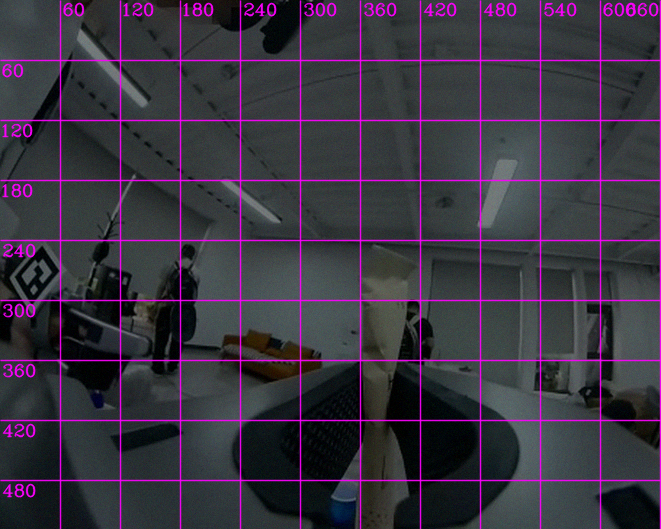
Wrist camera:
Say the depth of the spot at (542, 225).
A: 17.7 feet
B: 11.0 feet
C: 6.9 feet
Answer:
C
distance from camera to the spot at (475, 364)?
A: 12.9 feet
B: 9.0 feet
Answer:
B
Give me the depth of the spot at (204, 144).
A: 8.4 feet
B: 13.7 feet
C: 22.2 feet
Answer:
A
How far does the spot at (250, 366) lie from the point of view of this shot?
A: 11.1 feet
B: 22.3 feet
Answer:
A
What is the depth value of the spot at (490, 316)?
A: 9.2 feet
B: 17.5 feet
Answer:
A
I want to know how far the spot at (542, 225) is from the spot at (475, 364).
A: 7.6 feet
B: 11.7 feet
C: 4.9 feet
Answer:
A
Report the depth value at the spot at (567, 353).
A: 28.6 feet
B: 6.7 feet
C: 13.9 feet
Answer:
B
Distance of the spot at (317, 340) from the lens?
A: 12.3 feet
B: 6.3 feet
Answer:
A
